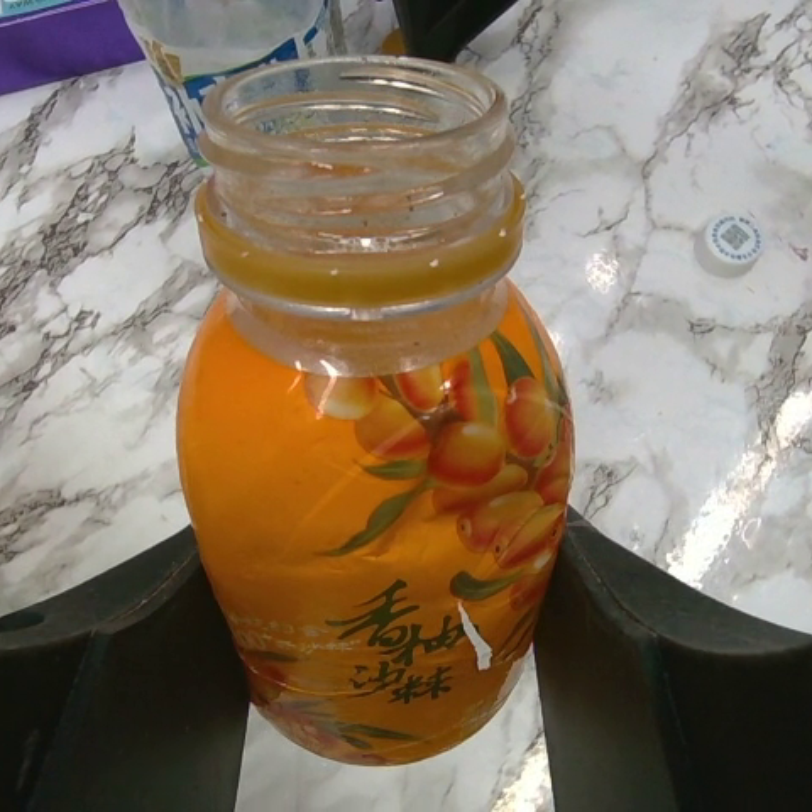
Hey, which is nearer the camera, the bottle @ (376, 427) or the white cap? bottle
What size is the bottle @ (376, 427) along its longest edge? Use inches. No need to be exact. 4
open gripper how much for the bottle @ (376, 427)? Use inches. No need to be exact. 2
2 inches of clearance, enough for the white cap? yes
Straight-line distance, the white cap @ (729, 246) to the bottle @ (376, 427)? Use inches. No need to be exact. 12
